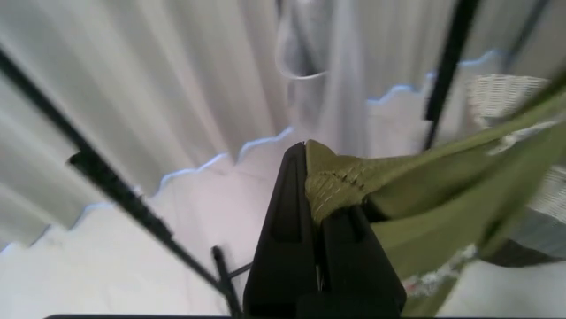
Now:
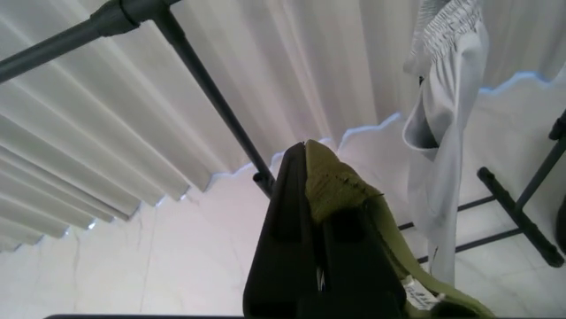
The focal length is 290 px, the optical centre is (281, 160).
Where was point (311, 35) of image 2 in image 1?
[189, 30]
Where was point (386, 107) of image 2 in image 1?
[283, 118]
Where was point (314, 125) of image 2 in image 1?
[206, 137]
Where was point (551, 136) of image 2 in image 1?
[424, 117]
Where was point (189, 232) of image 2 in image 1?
[43, 286]
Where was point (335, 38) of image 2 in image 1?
[217, 36]
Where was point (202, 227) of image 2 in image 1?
[62, 275]
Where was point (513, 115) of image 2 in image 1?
[396, 121]
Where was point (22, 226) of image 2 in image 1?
out of view
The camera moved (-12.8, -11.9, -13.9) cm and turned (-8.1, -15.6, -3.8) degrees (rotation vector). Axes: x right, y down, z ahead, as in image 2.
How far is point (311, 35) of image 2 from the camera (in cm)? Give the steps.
Match in image 1: (189, 30)
Lens distortion: small
With the camera's turn undone = (189, 30) rotated by (8.1, 15.6, 3.8) degrees = (277, -19)
Parallax in y = -19 - 35 = -54 px
Pixels from centre = -19 - 160 = -179 px
Depth = (focal length * move down - pixels from centre * move ahead) / parallax = (290 * (-11.9) - (-179) * (-13.9)) / (-54) = (-3451 - 2488.1) / (-54) = -5939.1 / (-54) = 110.0 cm
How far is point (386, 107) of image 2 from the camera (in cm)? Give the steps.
Match in image 1: (283, 118)
Lens distortion: small
With the camera's turn undone = (283, 118) rotated by (8.1, 15.6, 3.8) degrees = (370, 75)
Parallax in y = 75 - 107 = -32 px
Pixels from centre = 75 - 160 = -85 px
Depth = (focal length * move down - pixels from centre * move ahead) / parallax = (290 * (-11.9) - (-85) * (-13.9)) / (-32) = (-3451 - 1181.5) / (-32) = -4632.5 / (-32) = 144.8 cm
